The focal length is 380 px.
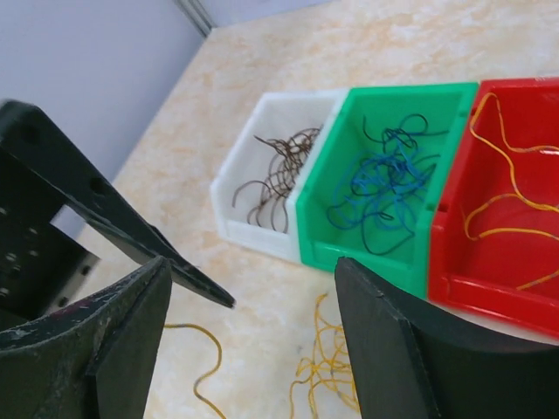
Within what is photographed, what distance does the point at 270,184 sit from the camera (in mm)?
473

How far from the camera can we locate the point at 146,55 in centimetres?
77.7

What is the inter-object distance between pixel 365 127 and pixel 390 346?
0.333 m

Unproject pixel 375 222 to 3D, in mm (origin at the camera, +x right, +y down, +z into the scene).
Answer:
(96, 13, 387)

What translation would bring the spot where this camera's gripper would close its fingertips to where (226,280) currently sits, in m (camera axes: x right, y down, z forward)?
(-0.054, 0.063, 0.300)

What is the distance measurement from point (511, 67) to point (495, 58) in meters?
0.023

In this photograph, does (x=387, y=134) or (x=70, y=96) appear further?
(x=70, y=96)

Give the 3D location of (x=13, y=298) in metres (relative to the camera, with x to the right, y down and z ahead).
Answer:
(-0.125, 0.042, 0.170)

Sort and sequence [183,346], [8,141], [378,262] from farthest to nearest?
[183,346], [378,262], [8,141]

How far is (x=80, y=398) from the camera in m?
0.072

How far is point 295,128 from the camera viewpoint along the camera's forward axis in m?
0.465

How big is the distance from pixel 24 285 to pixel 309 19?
0.626 metres

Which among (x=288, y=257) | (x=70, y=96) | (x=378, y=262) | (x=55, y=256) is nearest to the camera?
(x=55, y=256)

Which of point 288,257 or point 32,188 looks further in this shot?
point 288,257

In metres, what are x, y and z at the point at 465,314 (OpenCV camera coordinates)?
(0.148, 0.084, 0.304)

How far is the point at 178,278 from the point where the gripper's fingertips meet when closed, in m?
0.045

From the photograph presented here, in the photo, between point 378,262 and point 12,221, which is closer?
point 12,221

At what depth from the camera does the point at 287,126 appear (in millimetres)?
467

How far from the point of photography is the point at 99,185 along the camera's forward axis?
0.164m

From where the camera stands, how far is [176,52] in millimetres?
831

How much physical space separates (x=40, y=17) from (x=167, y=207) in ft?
1.309

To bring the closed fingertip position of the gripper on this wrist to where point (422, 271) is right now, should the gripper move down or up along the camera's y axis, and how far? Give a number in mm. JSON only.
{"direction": "down", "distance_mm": 26}

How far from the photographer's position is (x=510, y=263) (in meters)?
0.307

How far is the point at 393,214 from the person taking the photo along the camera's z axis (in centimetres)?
38.1

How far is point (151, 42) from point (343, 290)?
803 mm

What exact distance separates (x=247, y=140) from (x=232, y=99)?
234mm

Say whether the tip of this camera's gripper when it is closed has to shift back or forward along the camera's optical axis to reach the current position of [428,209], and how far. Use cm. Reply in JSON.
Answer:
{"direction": "forward", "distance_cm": 13.4}
